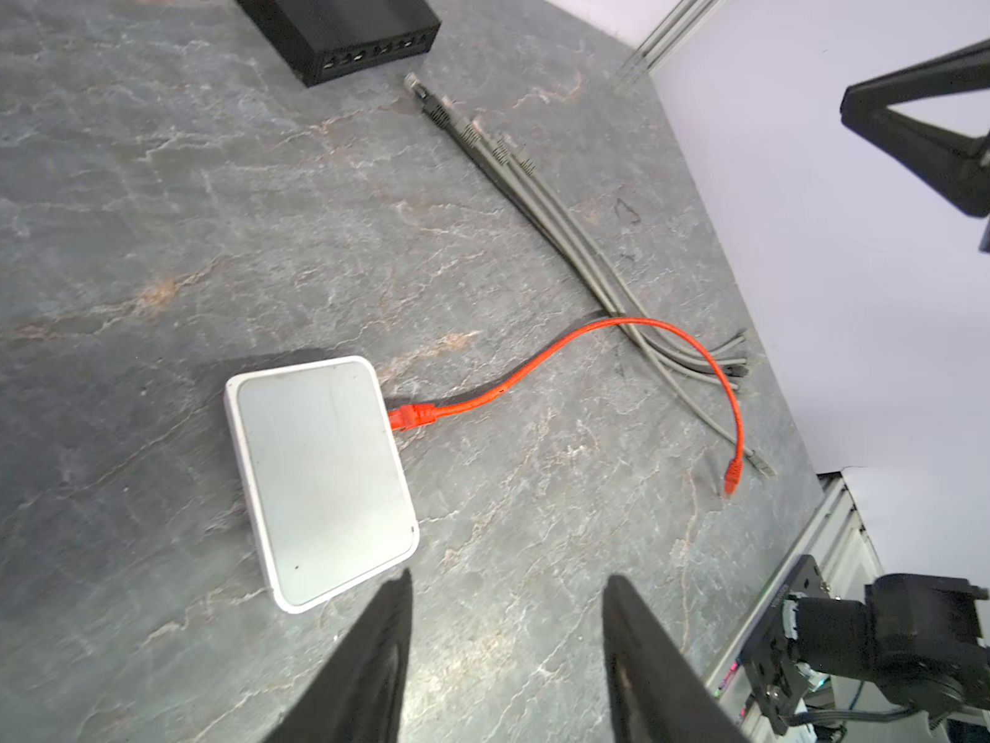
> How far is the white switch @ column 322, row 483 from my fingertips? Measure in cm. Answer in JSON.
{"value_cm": 13.7}
